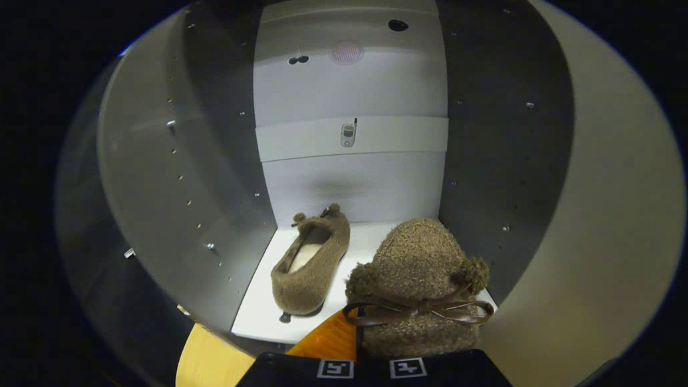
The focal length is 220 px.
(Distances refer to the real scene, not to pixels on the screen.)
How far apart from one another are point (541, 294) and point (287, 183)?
0.412 metres

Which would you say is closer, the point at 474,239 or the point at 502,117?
the point at 502,117

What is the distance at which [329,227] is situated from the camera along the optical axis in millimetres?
319

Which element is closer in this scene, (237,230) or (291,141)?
(237,230)

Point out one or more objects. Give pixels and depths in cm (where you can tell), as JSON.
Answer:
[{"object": "fuzzy shoe", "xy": [418, 278]}, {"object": "cabinet", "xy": [354, 185], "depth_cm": 39.1}]

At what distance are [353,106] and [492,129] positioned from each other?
212mm

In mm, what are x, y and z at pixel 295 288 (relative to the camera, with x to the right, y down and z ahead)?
(-55, 111, 205)

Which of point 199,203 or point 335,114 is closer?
point 199,203

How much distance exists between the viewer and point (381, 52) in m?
0.281

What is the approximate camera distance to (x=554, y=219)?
114 mm

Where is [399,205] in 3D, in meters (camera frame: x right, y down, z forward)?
(0.106, 0.025, 0.406)

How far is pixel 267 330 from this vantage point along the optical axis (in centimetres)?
19.7

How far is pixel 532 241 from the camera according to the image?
0.141m

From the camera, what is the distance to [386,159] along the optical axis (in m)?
0.366

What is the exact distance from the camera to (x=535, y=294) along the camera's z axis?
0.400 ft

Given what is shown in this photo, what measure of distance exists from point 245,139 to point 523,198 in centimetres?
38.0

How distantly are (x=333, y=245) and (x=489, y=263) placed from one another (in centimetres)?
21.0

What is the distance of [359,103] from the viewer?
1.067 feet
